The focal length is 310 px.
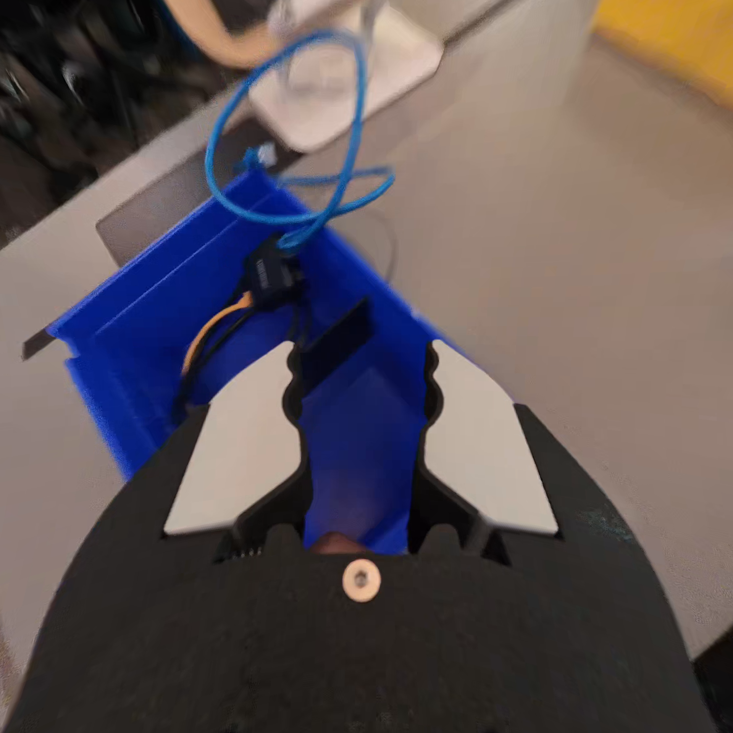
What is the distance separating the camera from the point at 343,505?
271 mm

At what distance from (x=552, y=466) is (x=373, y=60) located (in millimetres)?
537

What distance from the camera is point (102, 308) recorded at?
25.2 centimetres

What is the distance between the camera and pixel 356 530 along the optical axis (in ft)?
0.868

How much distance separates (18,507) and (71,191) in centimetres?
172.0

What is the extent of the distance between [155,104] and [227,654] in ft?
7.170

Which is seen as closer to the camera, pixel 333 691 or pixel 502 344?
pixel 333 691

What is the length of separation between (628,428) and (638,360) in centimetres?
6.1

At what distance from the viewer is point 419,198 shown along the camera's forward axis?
34.2 cm

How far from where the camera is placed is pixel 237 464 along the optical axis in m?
0.073

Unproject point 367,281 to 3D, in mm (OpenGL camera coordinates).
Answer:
(0, 61, -223)

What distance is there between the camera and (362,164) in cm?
36.6

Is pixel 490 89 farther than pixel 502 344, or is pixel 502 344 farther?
pixel 490 89

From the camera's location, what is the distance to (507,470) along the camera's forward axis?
0.071 metres

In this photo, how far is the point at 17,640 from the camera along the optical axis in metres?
0.287

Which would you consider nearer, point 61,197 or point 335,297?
point 335,297

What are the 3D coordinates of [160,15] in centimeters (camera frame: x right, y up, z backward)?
(-93.1, 159.2, -139.3)

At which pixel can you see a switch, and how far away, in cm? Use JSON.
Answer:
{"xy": [269, 278], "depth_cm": 25.1}
